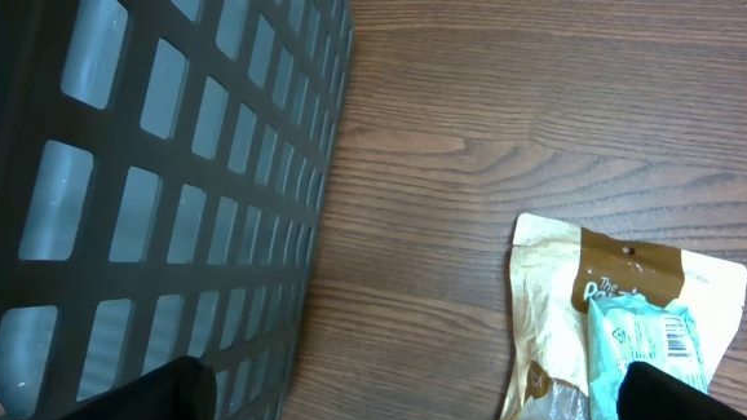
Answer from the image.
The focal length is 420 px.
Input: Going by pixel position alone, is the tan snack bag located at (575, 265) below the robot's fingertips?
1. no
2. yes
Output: 1. no
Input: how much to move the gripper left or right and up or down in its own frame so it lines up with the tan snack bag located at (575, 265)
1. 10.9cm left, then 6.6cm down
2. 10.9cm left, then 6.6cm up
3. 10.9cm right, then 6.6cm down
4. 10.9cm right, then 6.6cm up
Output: 3. 10.9cm right, then 6.6cm down
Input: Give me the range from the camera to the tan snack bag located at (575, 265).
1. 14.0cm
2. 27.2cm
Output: 2. 27.2cm
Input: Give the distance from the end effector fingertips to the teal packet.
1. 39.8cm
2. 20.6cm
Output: 2. 20.6cm
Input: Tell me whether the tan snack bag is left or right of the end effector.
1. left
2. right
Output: 2. right
